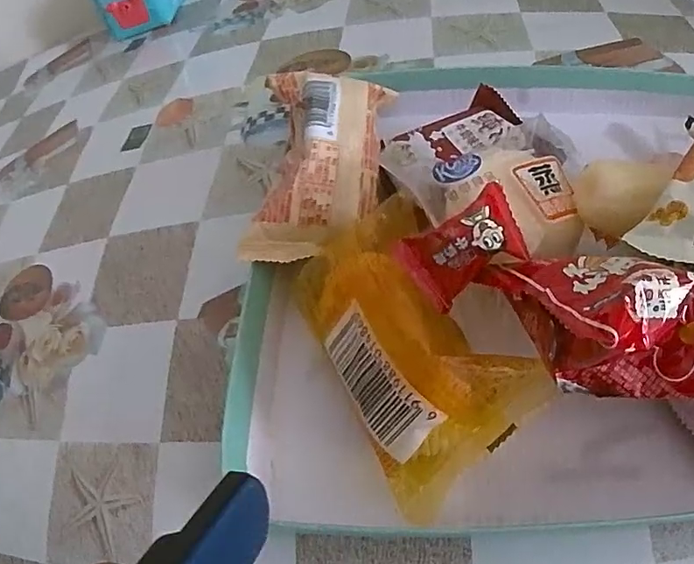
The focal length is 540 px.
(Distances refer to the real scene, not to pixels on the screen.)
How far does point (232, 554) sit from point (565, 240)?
156mm

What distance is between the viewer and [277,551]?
0.624 feet

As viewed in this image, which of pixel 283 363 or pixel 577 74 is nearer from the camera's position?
pixel 283 363

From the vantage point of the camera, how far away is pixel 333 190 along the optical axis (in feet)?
0.730

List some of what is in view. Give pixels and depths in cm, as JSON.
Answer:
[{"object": "snack tray", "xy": [233, 404], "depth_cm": 19.6}]

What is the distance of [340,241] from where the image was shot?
22.1 centimetres

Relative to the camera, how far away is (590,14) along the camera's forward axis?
0.346 m

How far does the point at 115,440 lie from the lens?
0.234m

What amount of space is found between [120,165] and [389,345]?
272 mm

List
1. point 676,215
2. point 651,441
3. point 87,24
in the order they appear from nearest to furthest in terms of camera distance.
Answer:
point 676,215, point 651,441, point 87,24

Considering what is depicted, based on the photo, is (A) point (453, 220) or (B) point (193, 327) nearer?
(A) point (453, 220)

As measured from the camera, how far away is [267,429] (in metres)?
0.214

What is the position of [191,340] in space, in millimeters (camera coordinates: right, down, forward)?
(-77, 27, 254)

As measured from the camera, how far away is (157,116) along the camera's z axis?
1.227 feet

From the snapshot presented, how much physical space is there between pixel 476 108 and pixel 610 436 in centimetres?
17.5

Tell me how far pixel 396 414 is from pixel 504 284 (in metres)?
0.054

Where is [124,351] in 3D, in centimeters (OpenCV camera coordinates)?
(-11.7, 3.3, 26.1)

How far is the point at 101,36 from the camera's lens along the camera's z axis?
510mm
